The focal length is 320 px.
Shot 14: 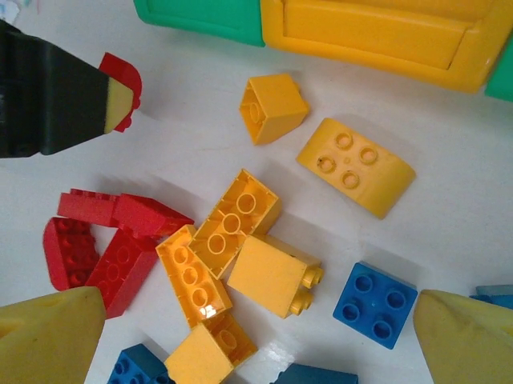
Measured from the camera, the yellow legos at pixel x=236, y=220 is twenty centimetres away.
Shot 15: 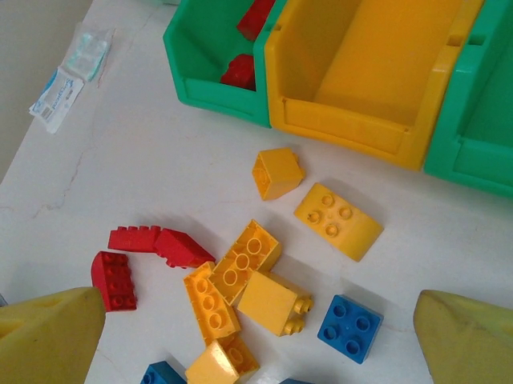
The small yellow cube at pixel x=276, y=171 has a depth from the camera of twenty-five centimetres.
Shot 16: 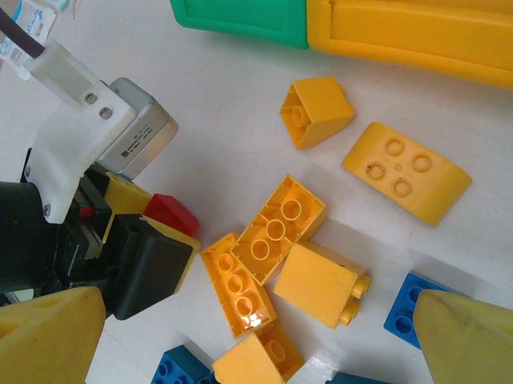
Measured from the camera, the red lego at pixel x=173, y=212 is twenty-two centimetres away.
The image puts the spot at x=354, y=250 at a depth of nineteen centimetres.
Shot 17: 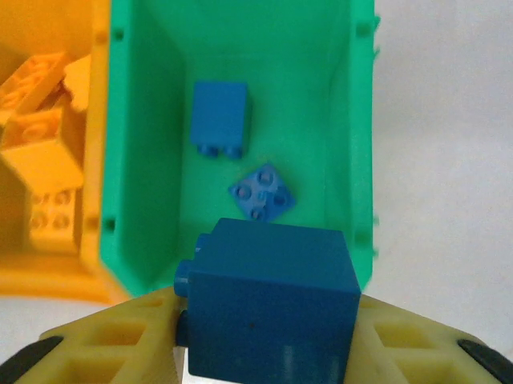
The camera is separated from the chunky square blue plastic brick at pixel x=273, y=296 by seven centimetres.
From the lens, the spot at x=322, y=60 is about twenty-one centimetres away.
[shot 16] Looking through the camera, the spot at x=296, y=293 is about seventeen centimetres away.
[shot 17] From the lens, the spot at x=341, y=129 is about sixteen centimetres away.
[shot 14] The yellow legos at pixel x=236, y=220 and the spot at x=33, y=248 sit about twenty-four centimetres from each other.
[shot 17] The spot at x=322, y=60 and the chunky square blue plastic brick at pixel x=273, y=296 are eighteen centimetres apart.
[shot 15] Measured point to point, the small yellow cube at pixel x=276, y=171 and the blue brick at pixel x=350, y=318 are twelve centimetres apart.
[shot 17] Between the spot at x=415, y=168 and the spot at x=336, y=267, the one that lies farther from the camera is the spot at x=415, y=168.
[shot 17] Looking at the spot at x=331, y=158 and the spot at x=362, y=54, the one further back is the spot at x=331, y=158.
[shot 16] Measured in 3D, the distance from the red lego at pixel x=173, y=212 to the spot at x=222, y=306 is seven centimetres.
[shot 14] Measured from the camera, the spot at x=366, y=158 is seventeen centimetres away.
